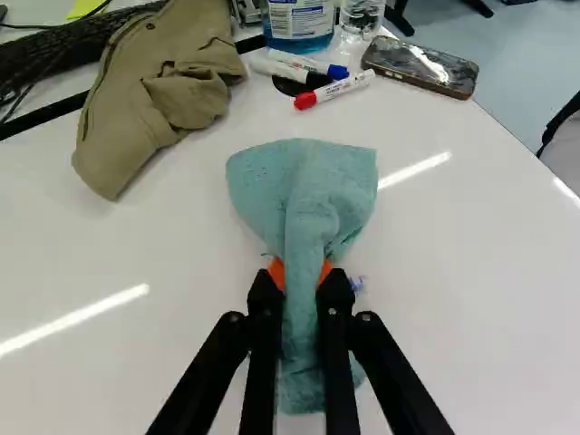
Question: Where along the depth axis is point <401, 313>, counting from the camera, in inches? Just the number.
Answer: 7.6

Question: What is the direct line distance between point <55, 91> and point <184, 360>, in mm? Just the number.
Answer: 439

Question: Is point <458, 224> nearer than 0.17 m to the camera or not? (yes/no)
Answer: No.

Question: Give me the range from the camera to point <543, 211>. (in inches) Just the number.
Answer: 9.1

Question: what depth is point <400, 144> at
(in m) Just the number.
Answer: 0.267

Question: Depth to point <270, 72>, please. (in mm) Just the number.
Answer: 307

